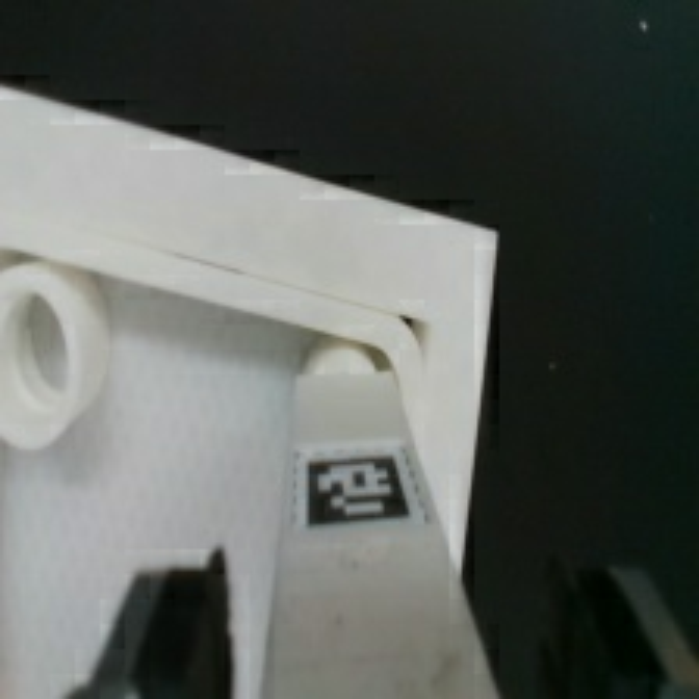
What's the depth of the spot at (x=57, y=653) in this frame? No need to be exact.
Answer:
Roughly 0.19 m.
please estimate depth for the spot at (x=581, y=70)
No need to be exact.
Answer:
Roughly 0.19 m.
the camera and the spot at (x=516, y=232) less than 0.09 m apart?
Answer:
No.
Check: the spot at (x=166, y=107) nearer than 0.071 m to camera?
Answer:
No.
How far is the spot at (x=457, y=379) from me, looking through this camera? No need to be exact.
Answer:
Roughly 0.17 m.
